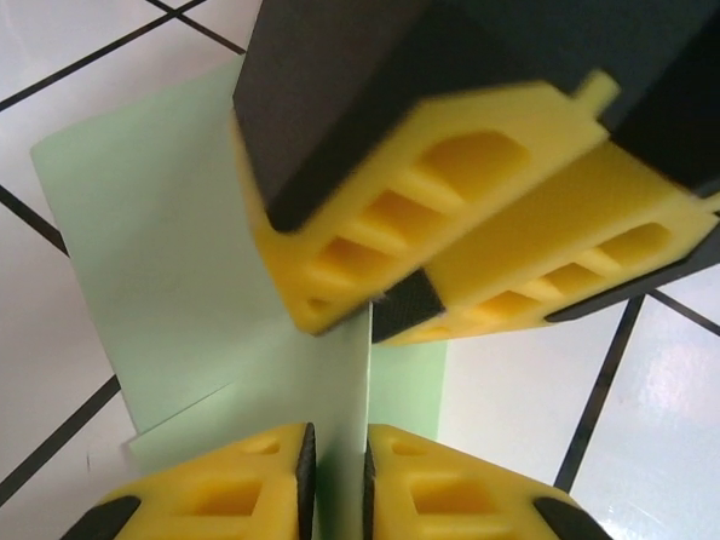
Prompt: Must the end effector translate rightward to align with the paper at x=189, y=246? Yes or no?
Response: No.

Prompt: in gripper-cam coordinates, is the paper at x=189, y=246 an up move or a down move?
Response: up

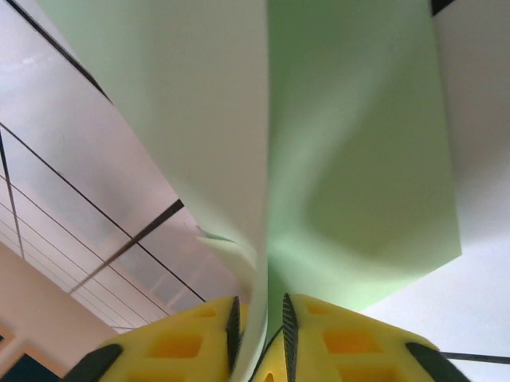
Prompt: Must the end effector translate rightward to align with the paper at x=358, y=159? Yes or no?
Response: Yes.

Prompt: in gripper-cam coordinates, is the paper at x=358, y=159 an up move or a down move?
Response: up

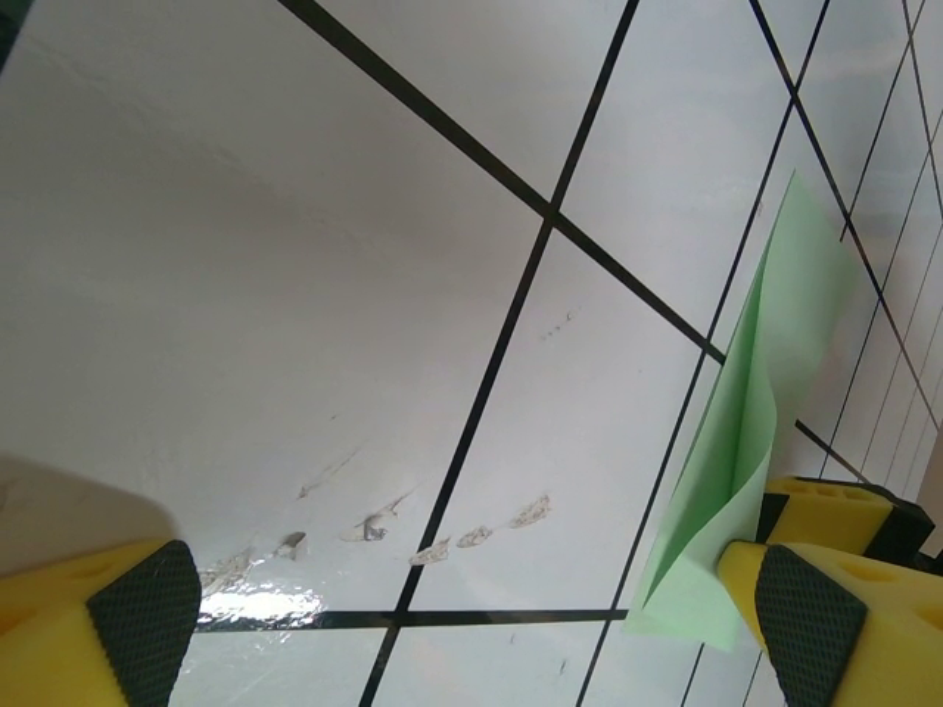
Prompt: Must the end effector translate rightward to align with the paper at x=752, y=442? Yes or no?
Response: Yes.

